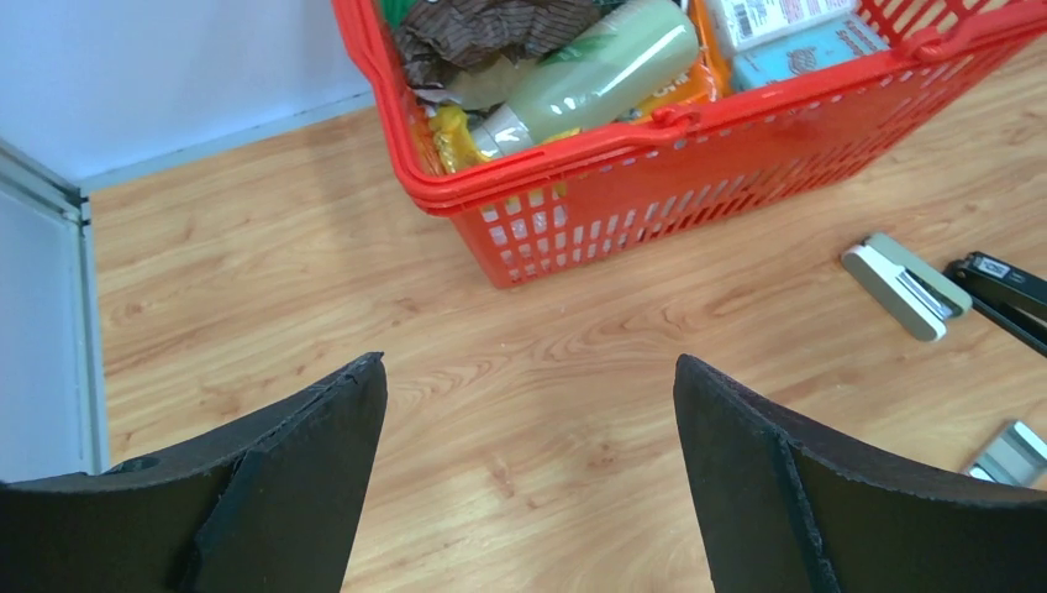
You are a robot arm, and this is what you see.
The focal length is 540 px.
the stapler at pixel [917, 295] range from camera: 18 in.
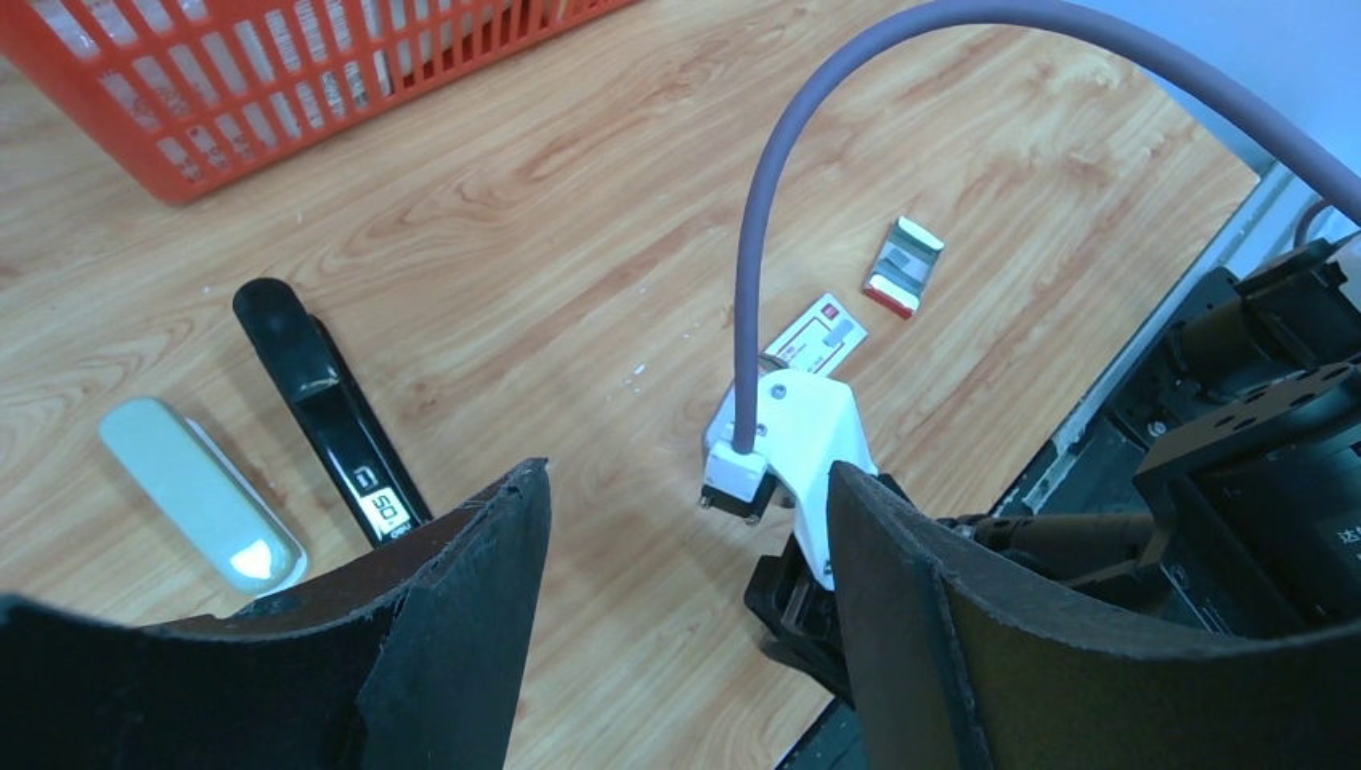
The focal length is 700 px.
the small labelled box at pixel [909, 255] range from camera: 19 in.
